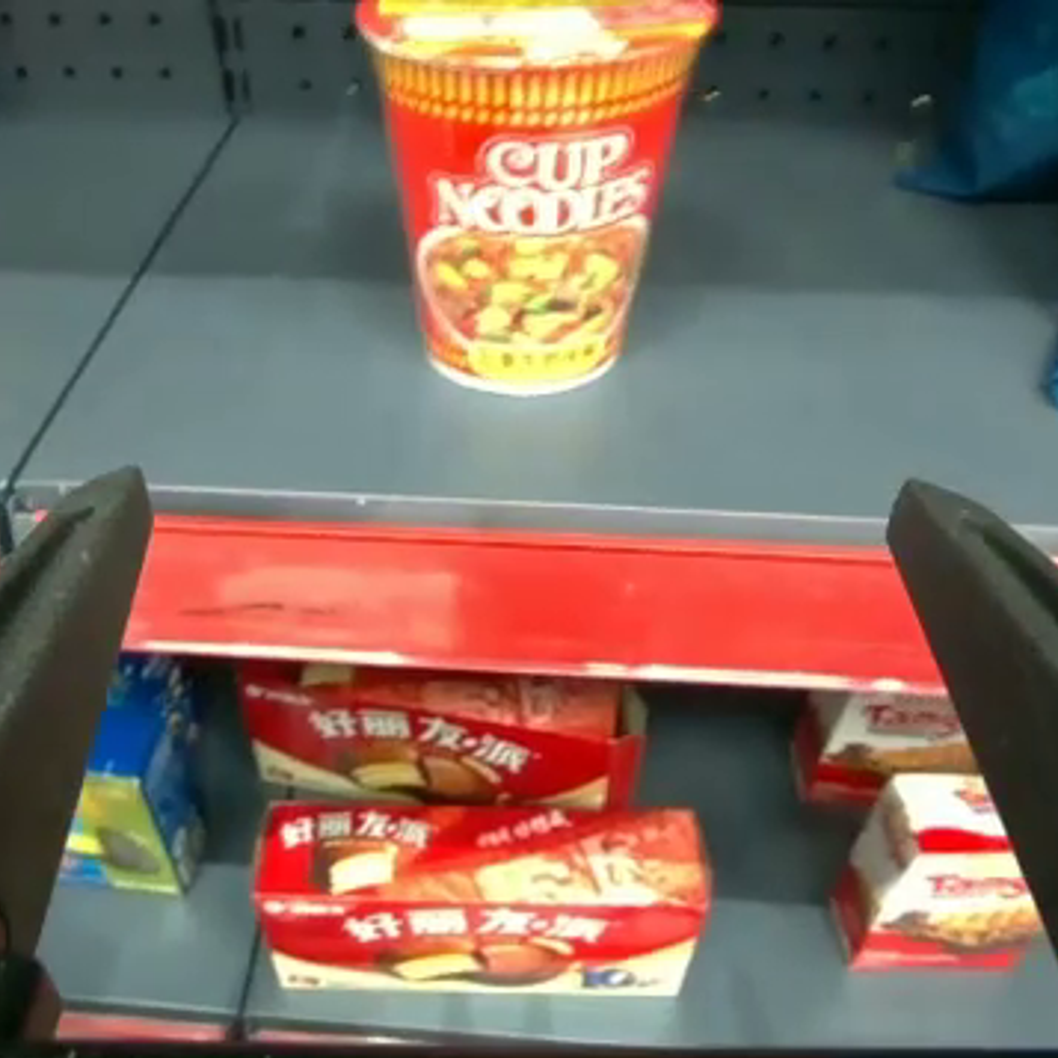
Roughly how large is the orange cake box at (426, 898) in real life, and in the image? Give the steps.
Real span ~ 23.4 cm
Edges: (255, 895), (706, 903)
Span in the image = sqrt((706 - 255)**2 + (903 - 895)**2) = 451 px
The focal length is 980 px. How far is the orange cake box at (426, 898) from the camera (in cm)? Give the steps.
Distance from the camera = focal length * real span / span in the image = 980 * 23.4 / 451 = 50.8 cm
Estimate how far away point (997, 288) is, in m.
0.360
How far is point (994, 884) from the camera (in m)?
0.520
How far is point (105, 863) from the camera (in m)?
0.606
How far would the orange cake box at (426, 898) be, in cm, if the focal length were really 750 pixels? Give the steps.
Distance from the camera = focal length * real span / span in the image = 750 * 23.4 / 451 = 38.9 cm
